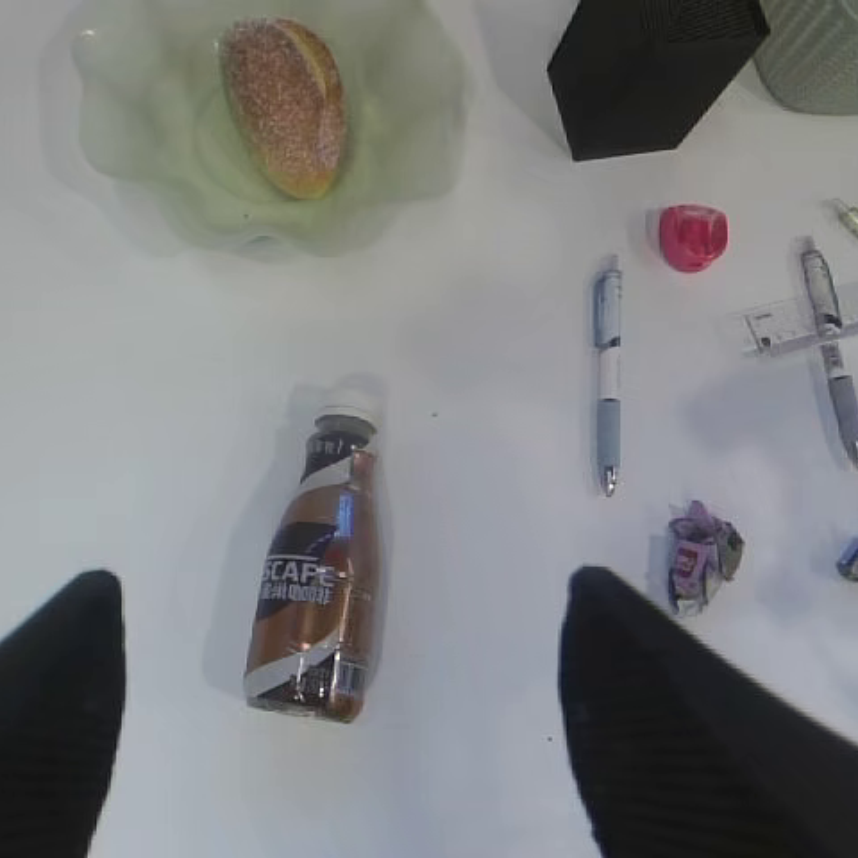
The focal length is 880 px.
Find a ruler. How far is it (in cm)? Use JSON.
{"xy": [773, 329], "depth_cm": 53.7}
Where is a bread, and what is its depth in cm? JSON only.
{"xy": [279, 70], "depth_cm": 48.3}
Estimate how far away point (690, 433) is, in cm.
51.3
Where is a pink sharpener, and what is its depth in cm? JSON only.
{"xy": [692, 231], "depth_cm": 53.4}
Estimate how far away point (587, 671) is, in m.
0.108
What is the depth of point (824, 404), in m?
0.527
